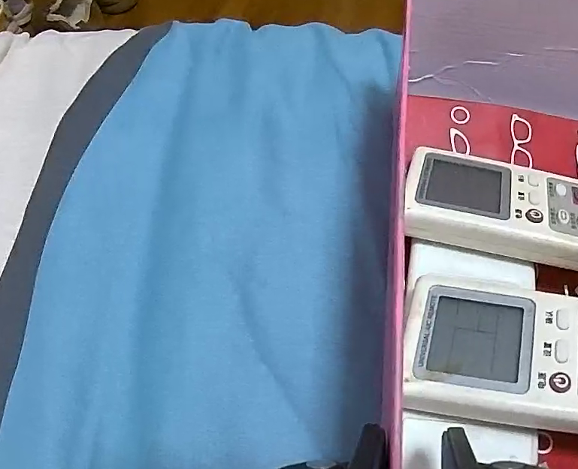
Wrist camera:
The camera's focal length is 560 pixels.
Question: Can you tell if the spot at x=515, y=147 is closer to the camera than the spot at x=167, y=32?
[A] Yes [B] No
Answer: A

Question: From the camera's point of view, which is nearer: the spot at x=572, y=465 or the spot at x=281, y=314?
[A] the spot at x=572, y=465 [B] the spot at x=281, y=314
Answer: A

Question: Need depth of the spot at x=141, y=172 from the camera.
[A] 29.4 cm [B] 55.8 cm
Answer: A

